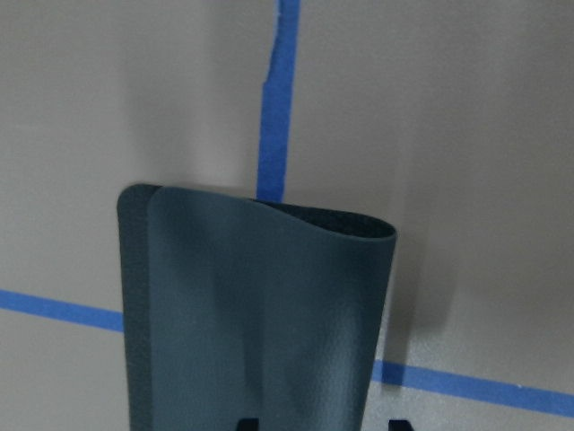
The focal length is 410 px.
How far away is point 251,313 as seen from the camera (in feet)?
0.52

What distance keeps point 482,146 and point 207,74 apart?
3.71 inches

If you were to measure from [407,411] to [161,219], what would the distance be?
0.13 m

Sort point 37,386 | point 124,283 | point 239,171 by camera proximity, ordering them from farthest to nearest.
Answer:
point 37,386 > point 124,283 > point 239,171

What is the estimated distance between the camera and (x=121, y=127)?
15.4 centimetres

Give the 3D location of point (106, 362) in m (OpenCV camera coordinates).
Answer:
(-0.085, 0.069, 0.194)

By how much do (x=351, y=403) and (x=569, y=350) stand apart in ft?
0.27

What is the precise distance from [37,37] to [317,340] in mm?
148

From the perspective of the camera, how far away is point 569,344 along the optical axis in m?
0.15

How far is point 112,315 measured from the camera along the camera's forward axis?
0.603ft

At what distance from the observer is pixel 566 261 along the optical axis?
140 millimetres

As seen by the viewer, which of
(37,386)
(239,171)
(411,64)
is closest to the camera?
(411,64)

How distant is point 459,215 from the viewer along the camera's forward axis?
0.14m

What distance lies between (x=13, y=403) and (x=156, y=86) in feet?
0.61

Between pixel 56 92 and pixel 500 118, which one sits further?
pixel 56 92

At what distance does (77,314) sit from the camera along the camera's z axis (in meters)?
0.19

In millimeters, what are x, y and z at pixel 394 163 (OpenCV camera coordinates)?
(36, -17, 140)

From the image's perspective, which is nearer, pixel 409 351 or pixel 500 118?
pixel 500 118

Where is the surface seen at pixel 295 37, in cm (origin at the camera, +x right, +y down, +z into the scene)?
(0.3, -5.7, 13.3)

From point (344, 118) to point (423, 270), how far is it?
62 millimetres

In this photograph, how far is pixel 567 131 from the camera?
0.417 ft

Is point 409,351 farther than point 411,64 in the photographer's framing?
Yes

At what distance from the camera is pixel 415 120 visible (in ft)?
0.44
